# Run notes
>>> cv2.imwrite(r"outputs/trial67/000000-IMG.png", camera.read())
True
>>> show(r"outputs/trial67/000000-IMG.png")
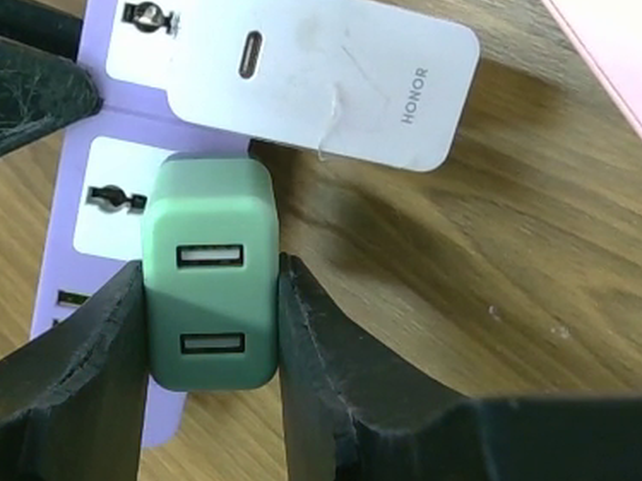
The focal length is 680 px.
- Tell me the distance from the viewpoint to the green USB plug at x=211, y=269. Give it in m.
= 0.128
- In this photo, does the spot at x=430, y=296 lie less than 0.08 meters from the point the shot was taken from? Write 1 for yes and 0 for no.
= 0
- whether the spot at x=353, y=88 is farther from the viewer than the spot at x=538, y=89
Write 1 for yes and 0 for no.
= 0
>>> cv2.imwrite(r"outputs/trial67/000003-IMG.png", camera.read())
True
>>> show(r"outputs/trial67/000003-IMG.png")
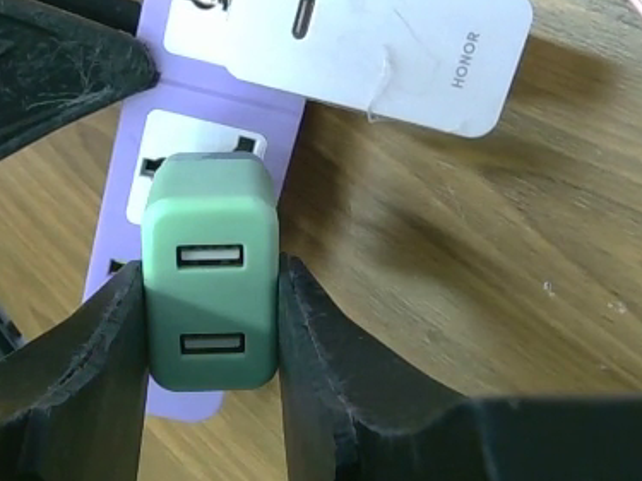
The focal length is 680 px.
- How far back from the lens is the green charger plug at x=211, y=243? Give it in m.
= 0.126
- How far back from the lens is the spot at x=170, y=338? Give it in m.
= 0.098
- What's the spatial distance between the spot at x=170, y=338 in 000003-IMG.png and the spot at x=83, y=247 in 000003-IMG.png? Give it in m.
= 0.201
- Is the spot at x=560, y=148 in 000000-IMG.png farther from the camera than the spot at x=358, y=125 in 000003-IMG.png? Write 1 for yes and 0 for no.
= 0
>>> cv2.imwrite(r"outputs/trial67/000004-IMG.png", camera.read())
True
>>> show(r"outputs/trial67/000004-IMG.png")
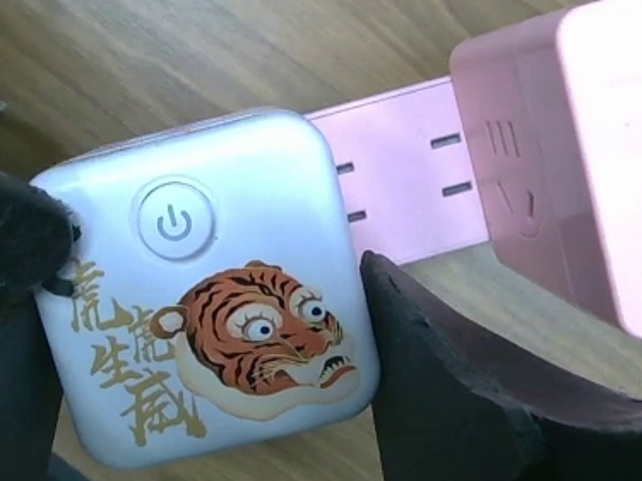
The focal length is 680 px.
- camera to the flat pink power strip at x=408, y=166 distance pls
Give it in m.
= 0.177
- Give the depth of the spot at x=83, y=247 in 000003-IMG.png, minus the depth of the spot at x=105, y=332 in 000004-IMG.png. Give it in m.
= 0.167
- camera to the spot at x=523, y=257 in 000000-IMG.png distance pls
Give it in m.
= 0.169
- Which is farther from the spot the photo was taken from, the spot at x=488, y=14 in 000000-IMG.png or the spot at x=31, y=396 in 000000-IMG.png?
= spot at x=488, y=14 in 000000-IMG.png
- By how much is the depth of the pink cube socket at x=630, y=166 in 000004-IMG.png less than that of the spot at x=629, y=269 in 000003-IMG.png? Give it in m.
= 0.045
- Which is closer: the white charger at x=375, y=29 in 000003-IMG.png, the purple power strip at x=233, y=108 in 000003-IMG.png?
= white charger
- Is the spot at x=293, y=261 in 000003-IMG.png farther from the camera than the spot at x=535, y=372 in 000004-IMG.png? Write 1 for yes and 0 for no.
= 1
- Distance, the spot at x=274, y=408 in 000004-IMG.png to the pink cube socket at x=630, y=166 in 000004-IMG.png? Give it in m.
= 0.074
